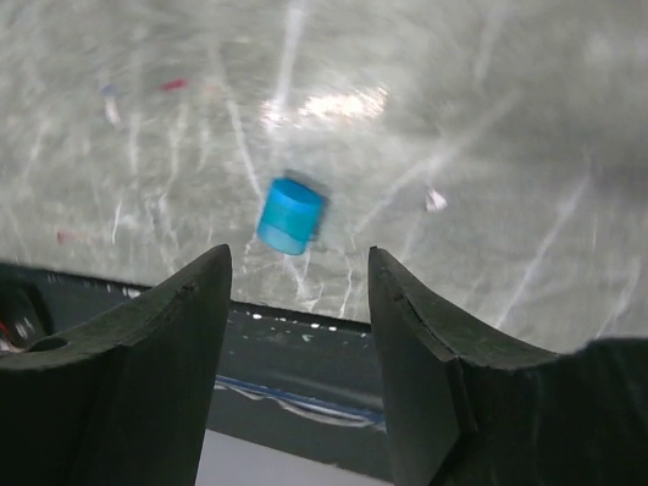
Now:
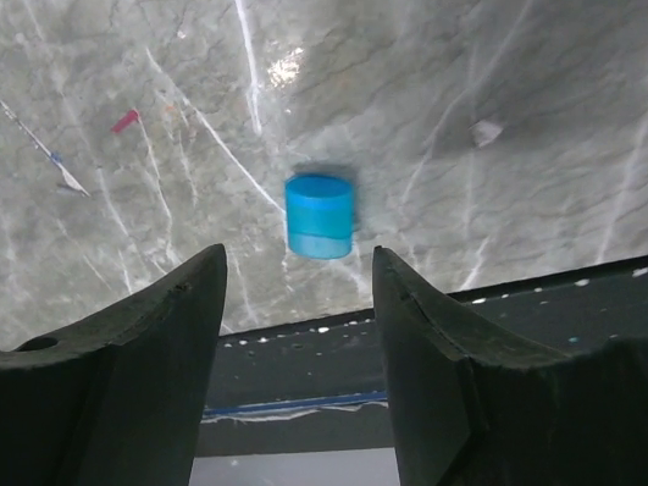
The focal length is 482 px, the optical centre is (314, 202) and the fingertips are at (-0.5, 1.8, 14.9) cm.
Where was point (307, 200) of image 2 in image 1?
[286, 199]
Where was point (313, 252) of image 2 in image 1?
[274, 242]
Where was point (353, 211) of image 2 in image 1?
[316, 223]
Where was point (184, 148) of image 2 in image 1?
[209, 123]
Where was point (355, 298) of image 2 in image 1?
[293, 298]
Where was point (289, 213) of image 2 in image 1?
[268, 205]
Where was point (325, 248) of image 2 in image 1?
[285, 243]
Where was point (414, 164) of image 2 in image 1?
[374, 203]
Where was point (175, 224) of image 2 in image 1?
[176, 180]
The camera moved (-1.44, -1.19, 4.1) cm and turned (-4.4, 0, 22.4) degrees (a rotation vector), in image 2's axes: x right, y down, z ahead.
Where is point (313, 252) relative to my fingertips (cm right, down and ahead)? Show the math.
Same point in image 1: (274, 242)
Lens distortion: small
Without the rotation = (274, 242) rotated by (4.4, 0, -22.4) degrees = (285, 218)
Shift in y = 218 - 252 = -34 px
Pixels from centre = 218 - 202 = 16 px
Depth = (focal length · move down - pixels from centre · move ahead) / shift = (482 · (-1.19) - 16 · 4.1) / (-34) = (-573.58 - 65.6) / (-34) = -639.18 / (-34) = 18.8 cm
Right of the camera = (x - centre x) · depth / focal length = (313 - 314) · 18.8 / 482 = 0.0 cm
Down from the camera = (y - centre y) · depth / focal length = (252 - 202) · 18.8 / 482 = 2.0 cm
From the fingertips = (right, down, depth) - fingertips = (0.0, 2.0, 18.8) - (-0.5, 1.8, 14.9) = (0.5, 0.2, 3.9) cm
Would closing now pinch that exact spot? no
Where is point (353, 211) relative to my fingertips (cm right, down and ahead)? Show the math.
Same point in image 1: (316, 223)
Lens distortion: small
Without the rotation = (316, 223) rotated by (4.4, 0, -22.4) degrees = (317, 185)
Shift in x = 317 - 353 = -36 px
Pixels from centre = 317 - 314 = 3 px
Depth = (focal length · move right - pixels from centre · move ahead) / shift = (482 · (-1.44) - 3 · 4.1) / (-36) = (-694.08 - 12.3) / (-36) = -706.38 / (-36) = 19.6 cm
Right of the camera = (x - centre x) · depth / focal length = (353 - 314) · 19.6 / 482 = 1.6 cm
Down from the camera = (y - centre y) · depth / focal length = (211 - 202) · 19.6 / 482 = 0.4 cm
From the fingertips = (right, down, depth) - fingertips = (1.6, 0.4, 19.6) - (-0.5, 1.8, 14.9) = (2.1, -1.4, 4.7) cm
Would closing now pinch that exact spot? no
